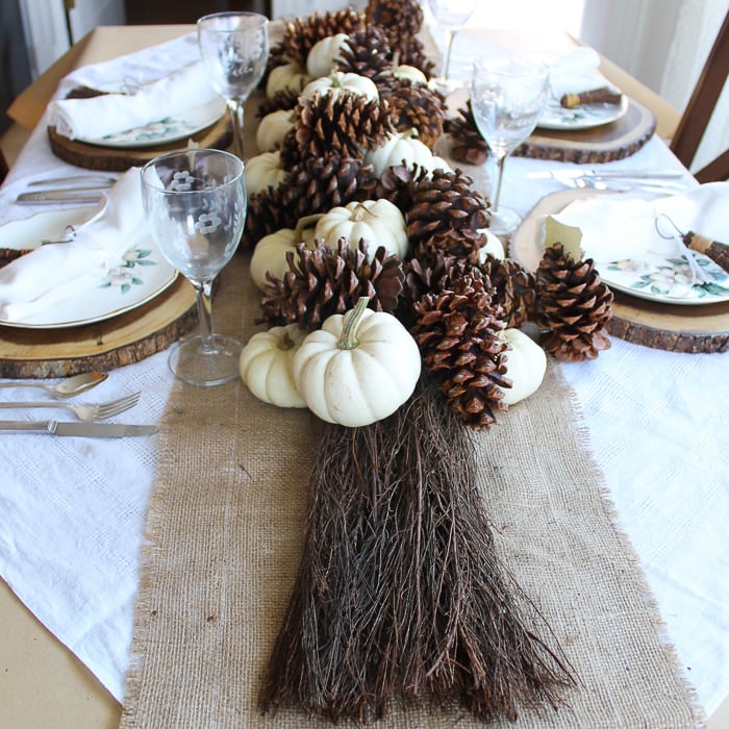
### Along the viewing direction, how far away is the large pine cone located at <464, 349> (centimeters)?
89.9 centimetres.

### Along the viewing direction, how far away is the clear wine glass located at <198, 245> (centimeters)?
91.9 centimetres.

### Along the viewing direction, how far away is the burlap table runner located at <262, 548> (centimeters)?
84.1 centimetres.

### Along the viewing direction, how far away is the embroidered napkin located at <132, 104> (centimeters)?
136.8 centimetres.

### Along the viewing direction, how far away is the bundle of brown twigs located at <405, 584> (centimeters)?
78.0 centimetres.

